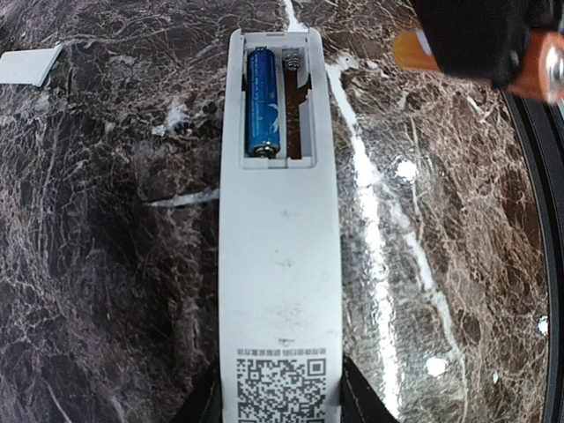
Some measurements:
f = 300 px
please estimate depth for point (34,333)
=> 3.8 inches.
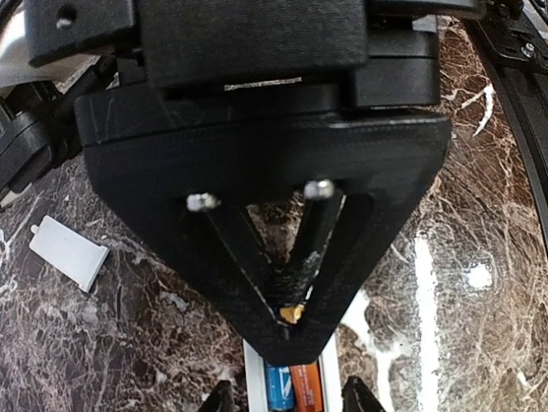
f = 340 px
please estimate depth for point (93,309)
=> 6.1 inches.
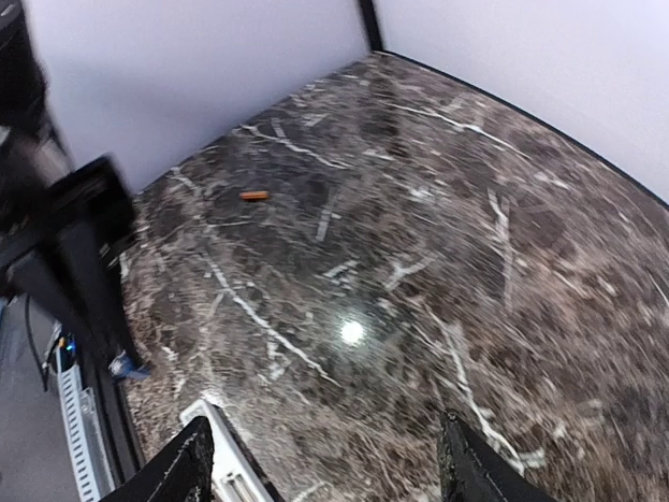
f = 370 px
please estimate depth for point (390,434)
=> 12.1 inches.
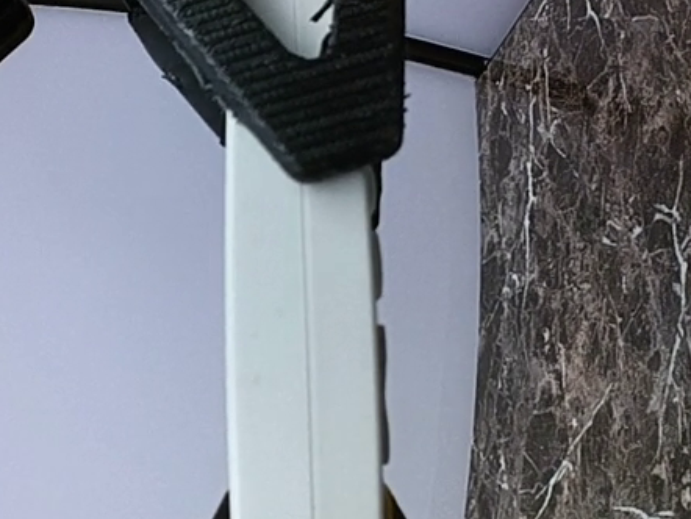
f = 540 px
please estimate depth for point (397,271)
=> 29.7 inches.
